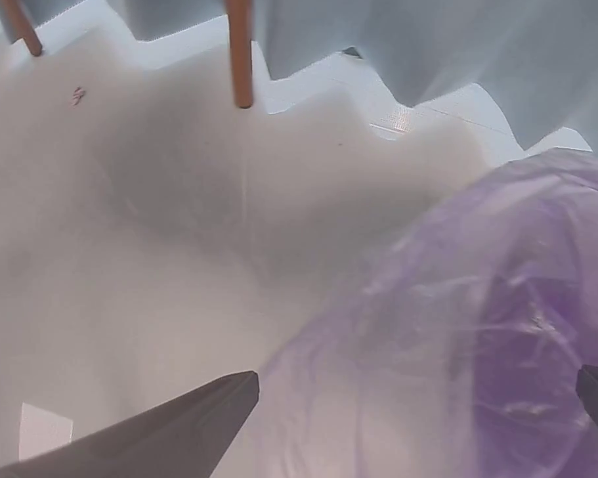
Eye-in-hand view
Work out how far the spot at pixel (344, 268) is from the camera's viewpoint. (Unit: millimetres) ~382mm
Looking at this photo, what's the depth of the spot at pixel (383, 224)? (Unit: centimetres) ~40cm
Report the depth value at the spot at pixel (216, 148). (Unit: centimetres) ~41cm
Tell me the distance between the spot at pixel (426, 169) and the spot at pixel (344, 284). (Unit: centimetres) ~20cm
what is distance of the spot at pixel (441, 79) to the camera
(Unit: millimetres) ~370mm
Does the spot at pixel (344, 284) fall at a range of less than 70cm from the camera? Yes
